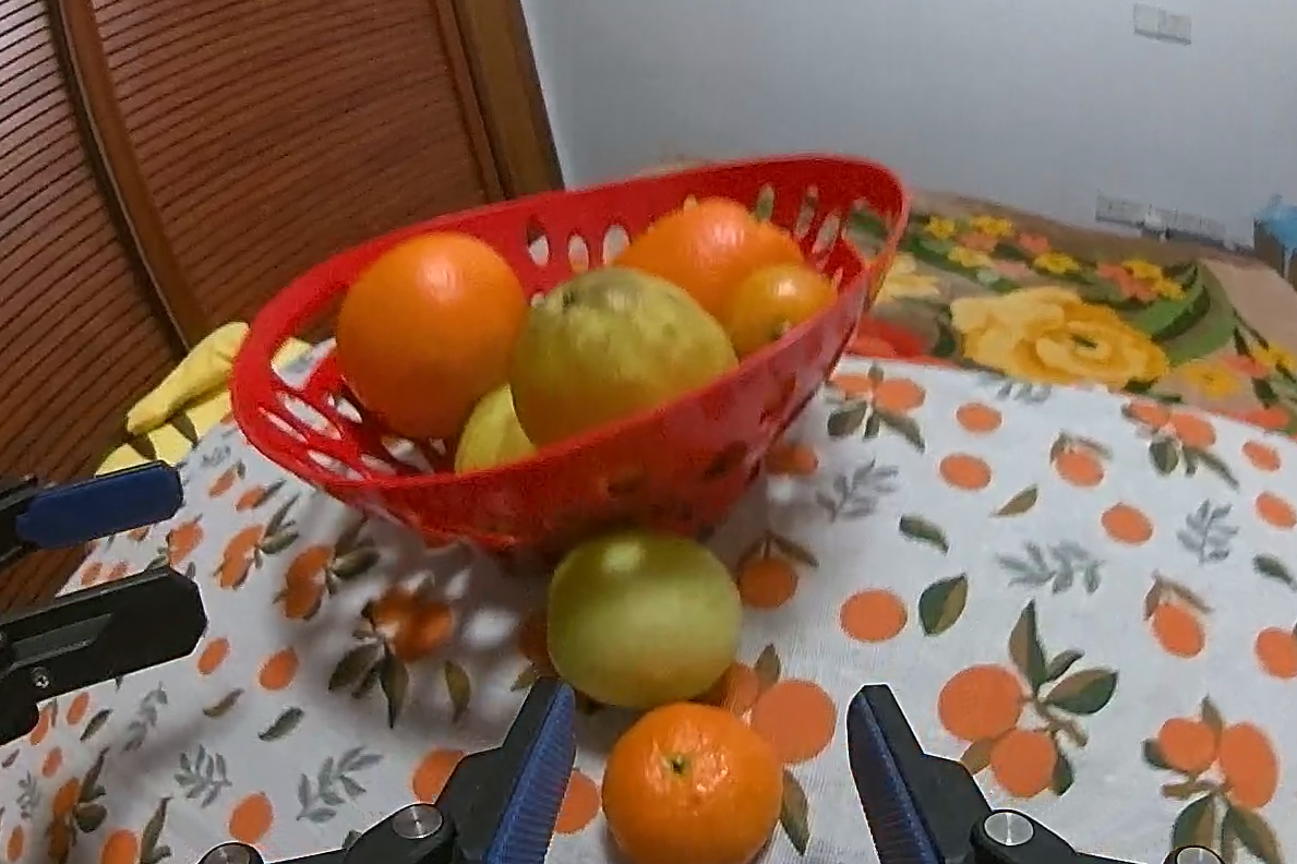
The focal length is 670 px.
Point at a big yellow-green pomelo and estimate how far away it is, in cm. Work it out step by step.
Location: (640, 609)
Edge pixels: (548, 615), (740, 624)
Size in the image = √((740 − 548)² + (624 − 615)²) = 192 px
True size ≈ 5.0 cm
Depth = focal length × true size / size in the image = 670 × 5.0 / 192 = 17.4 cm
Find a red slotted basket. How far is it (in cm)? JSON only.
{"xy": [671, 466], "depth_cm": 16.0}
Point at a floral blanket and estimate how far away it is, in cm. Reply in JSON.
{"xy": [998, 289], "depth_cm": 90.9}
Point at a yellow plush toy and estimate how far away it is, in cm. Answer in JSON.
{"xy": [192, 397], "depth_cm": 60.5}
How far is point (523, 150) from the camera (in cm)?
191.3
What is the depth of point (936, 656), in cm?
19.0
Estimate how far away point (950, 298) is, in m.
0.902
